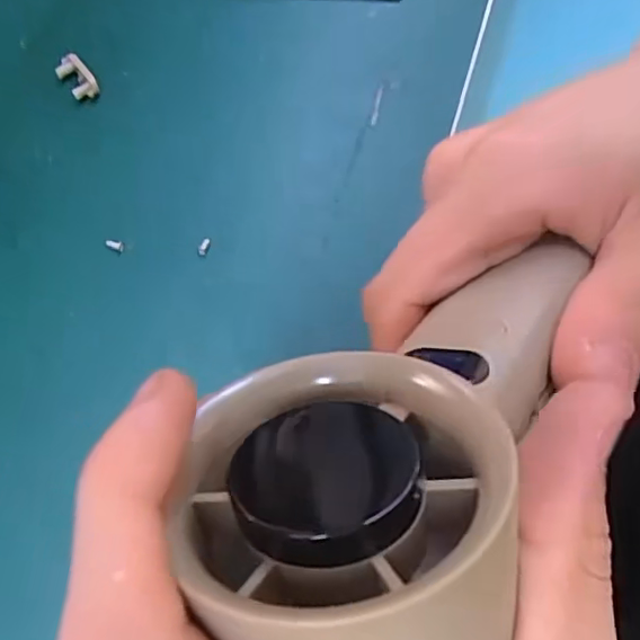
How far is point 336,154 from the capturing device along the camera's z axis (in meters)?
0.241

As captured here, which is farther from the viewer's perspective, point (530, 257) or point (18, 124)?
point (18, 124)

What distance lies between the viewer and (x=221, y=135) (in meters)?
0.243

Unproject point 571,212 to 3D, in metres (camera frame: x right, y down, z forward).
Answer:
(0.058, -0.024, 0.156)

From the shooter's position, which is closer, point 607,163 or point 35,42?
point 607,163

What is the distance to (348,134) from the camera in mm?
243

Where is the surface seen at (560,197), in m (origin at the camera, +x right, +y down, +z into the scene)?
(0.055, -0.027, 0.153)

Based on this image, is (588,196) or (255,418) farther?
(588,196)

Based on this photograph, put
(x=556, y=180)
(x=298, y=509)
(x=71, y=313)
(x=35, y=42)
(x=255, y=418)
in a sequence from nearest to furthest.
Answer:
(x=298, y=509) < (x=255, y=418) < (x=556, y=180) < (x=71, y=313) < (x=35, y=42)

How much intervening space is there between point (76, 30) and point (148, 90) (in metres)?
0.039

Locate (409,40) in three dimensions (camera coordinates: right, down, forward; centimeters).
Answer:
(3.4, -10.9, 26.2)

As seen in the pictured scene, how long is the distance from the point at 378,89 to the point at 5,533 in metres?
0.205

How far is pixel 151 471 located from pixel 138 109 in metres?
0.186

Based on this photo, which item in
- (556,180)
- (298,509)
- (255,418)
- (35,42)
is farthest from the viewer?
(35,42)

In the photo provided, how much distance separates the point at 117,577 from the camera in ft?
0.252

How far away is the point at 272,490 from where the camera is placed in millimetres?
102

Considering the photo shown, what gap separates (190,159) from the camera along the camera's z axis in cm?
23.6

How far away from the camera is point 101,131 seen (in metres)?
0.231

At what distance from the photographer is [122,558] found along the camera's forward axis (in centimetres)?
7.9

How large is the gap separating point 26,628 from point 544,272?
182mm

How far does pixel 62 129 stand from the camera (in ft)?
0.750

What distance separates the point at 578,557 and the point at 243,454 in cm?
5.7

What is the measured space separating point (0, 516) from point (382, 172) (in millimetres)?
178
